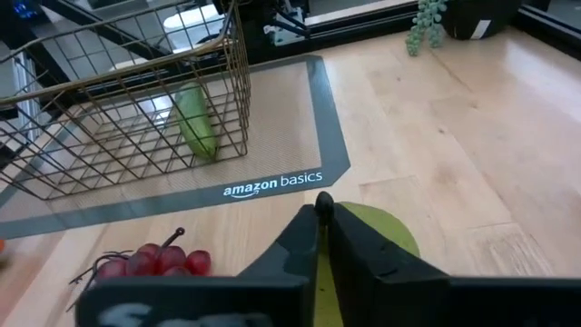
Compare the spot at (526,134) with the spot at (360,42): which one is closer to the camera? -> the spot at (526,134)
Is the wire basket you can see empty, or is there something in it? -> It isn't empty; there is a long green item in it.
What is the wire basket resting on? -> The amazon basics mat
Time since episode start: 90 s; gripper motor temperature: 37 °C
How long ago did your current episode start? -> Your current episode started 90 seconds ago.
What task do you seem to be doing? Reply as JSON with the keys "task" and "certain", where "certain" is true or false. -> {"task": "picking up produce items from the table, perhaps to put them in the wire basket", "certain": false}
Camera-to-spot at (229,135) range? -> 12.3 inches
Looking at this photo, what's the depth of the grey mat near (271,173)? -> 10.9 inches
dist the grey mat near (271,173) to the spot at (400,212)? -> 4.7 inches
